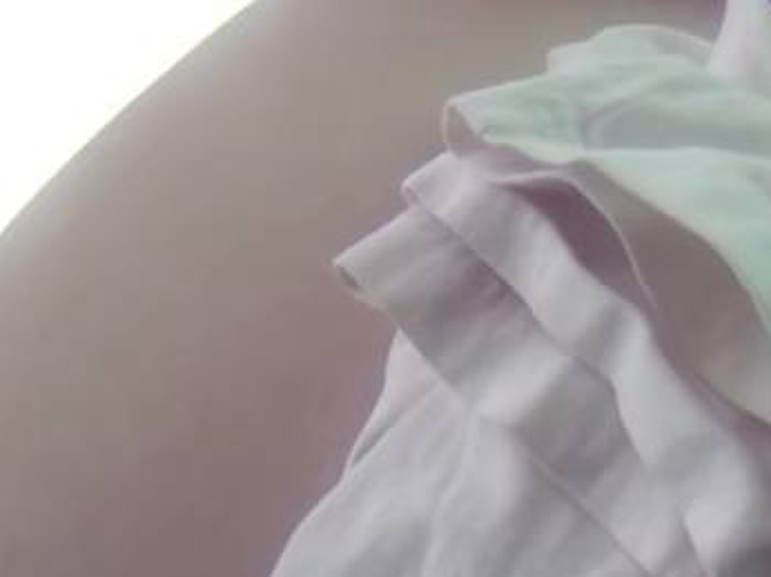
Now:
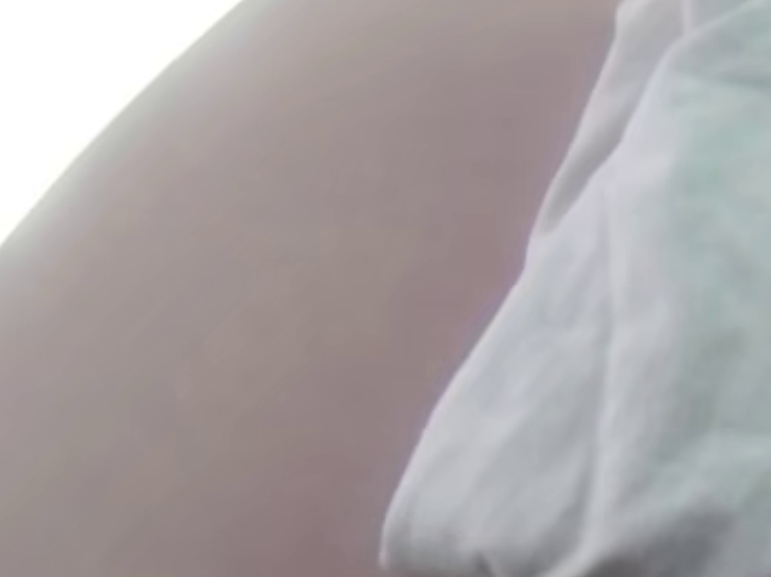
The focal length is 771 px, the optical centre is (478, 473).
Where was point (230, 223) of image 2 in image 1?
[135, 323]
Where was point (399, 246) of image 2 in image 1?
[283, 355]
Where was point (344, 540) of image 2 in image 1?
out of view
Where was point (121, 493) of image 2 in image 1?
[37, 576]
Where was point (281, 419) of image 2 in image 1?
[175, 516]
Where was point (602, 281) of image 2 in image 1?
[440, 419]
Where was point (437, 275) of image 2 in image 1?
[315, 384]
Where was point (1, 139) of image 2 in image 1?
out of view
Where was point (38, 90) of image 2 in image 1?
out of view
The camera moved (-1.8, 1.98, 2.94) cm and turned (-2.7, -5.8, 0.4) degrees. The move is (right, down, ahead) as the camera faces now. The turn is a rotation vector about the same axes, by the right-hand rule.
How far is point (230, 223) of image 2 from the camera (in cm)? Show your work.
Same point in image 1: (135, 323)
Lens distortion: too large to triangulate
Depth by eye ≈ 27.3 cm
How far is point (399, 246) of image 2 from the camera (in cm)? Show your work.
Same point in image 1: (283, 355)
Lens distortion: too large to triangulate
Depth by eye ≈ 25.1 cm
